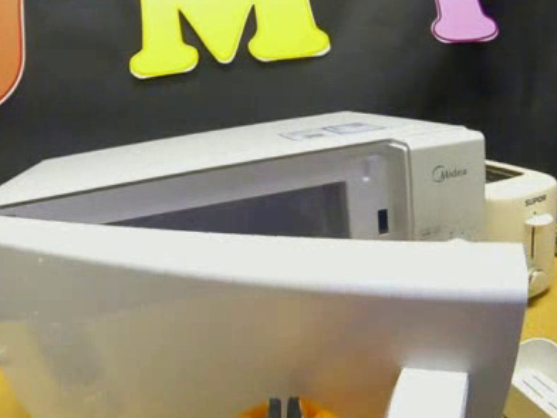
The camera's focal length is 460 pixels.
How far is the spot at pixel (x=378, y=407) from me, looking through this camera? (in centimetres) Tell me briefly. Depth: 13.6 centimetres.
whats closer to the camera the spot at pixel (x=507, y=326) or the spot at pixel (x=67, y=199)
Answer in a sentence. It's the spot at pixel (x=507, y=326).
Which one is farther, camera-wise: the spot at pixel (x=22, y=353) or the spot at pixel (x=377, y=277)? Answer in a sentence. My answer is the spot at pixel (x=22, y=353).
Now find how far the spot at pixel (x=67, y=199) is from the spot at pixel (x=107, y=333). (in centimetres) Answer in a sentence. I get 13.5 centimetres.
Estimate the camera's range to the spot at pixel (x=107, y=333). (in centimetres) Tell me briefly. Close to 17.7 centimetres.
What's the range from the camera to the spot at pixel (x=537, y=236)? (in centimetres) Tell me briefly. About 42.1 centimetres from the camera.
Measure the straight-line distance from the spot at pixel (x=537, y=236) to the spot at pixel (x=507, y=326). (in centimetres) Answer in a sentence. My estimate is 37.4 centimetres.
